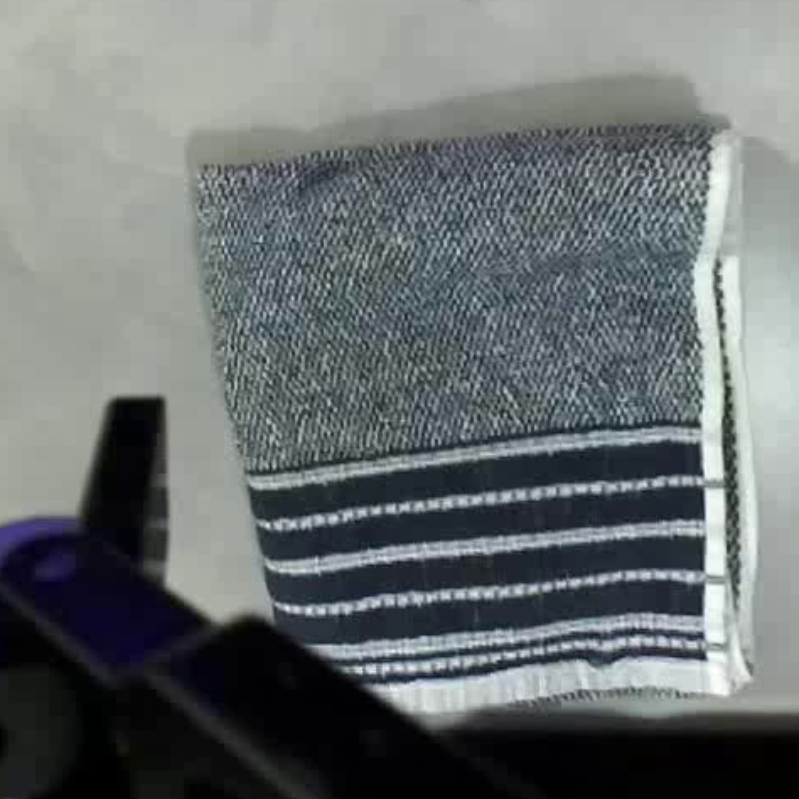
what is distance of the towel to the camera
Use centimeters.
Answer: 48.3
Give me the width of the towel, please. Use centimeters.
Answer: 20.2
